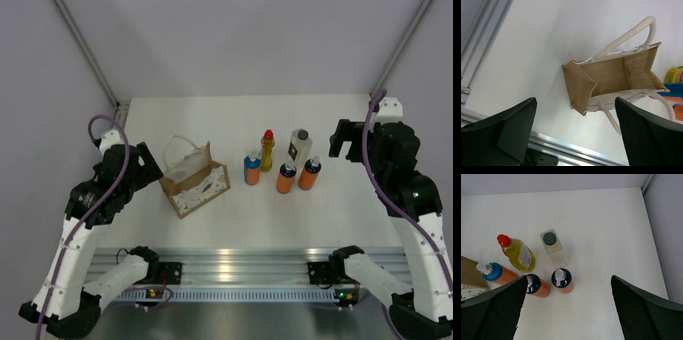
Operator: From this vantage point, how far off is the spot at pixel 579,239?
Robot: 0.559 metres
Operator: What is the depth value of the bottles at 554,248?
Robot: 0.371 metres
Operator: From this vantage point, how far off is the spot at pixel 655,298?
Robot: 0.086 metres
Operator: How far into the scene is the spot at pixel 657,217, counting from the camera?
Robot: 0.572 metres
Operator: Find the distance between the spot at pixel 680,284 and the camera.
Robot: 0.448 metres
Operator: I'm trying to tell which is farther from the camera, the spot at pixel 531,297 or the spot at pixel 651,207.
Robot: the spot at pixel 651,207
